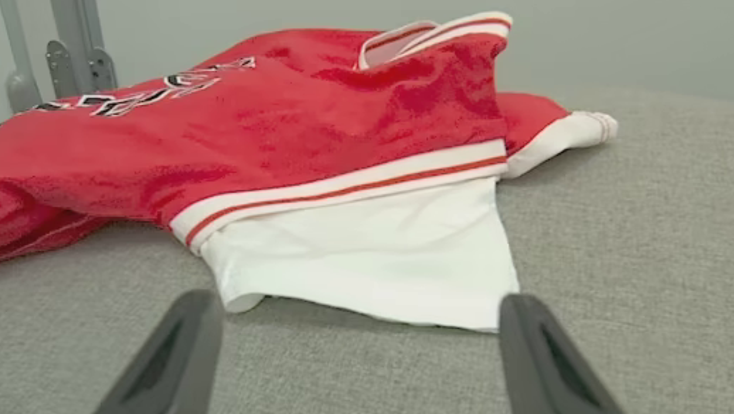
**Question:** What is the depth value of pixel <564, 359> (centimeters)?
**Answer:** 9.1 centimeters

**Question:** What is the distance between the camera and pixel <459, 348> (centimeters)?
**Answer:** 25.0 centimeters

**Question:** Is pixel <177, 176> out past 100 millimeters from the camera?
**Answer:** yes

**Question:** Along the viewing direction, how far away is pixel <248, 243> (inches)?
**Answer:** 11.3 inches

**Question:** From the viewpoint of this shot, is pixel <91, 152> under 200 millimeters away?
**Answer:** no

